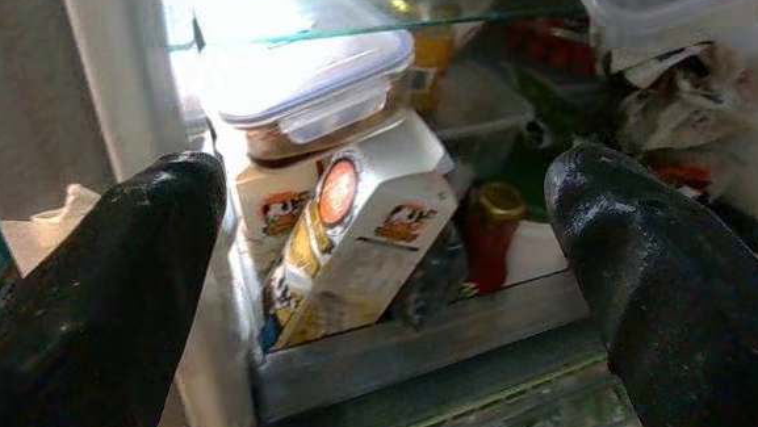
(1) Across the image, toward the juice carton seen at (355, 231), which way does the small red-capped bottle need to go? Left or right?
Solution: Left
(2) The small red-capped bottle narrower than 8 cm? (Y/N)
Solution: Y
